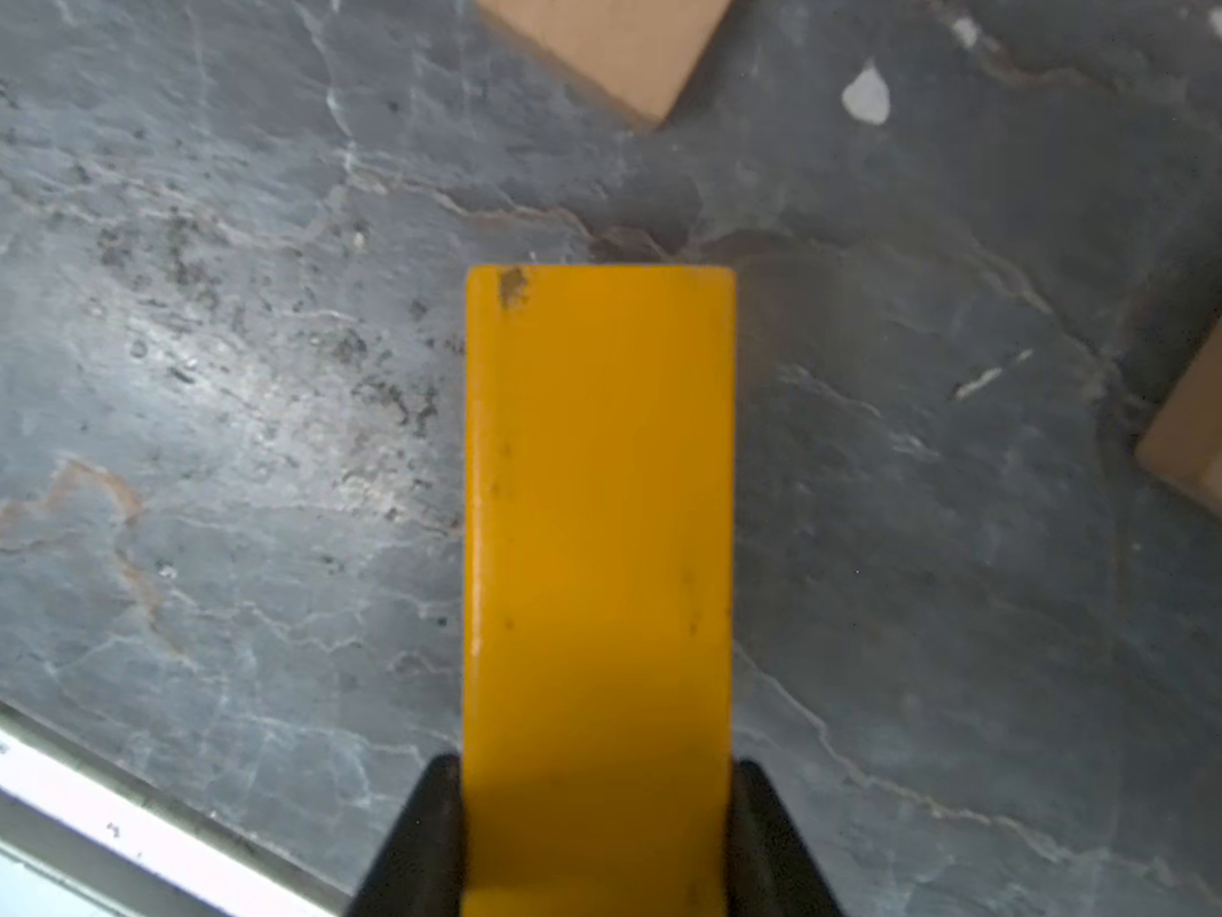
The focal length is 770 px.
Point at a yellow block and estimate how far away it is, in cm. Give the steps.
Location: (600, 352)
Opposite edges: (466, 652), (729, 656)
Apparent size = sqrt((729 - 466)^2 + (656 - 652)^2) = 263 px
True size ≈ 2.7 cm
Depth = focal length * true size / apparent size = 770 * 2.7 / 263 = 7.9 cm
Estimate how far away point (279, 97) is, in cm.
11.3
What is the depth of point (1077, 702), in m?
0.130
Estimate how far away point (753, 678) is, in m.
0.128
